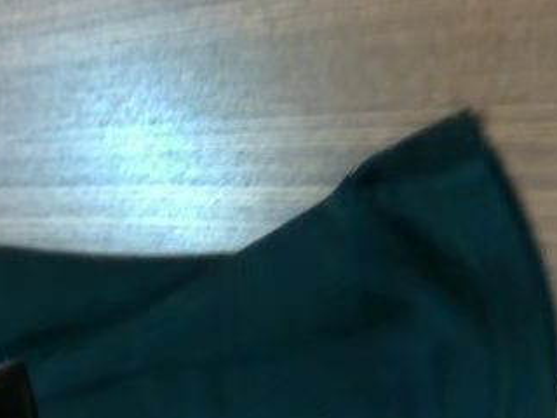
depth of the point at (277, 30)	0.195 metres.
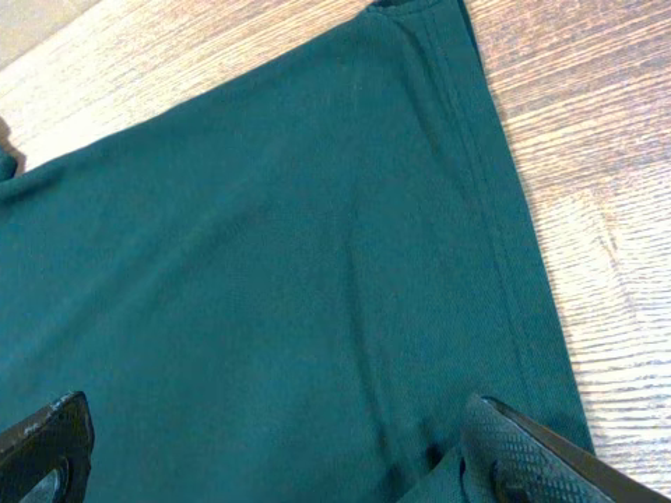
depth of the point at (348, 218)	0.245 metres.
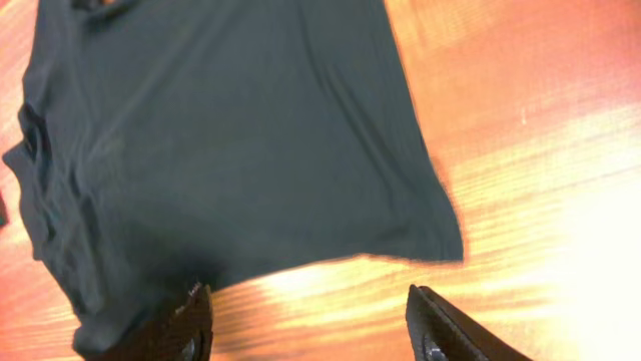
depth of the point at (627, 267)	0.271 metres.
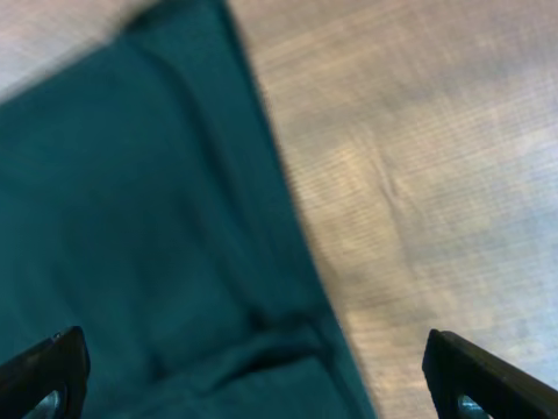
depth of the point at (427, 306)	0.146 metres.
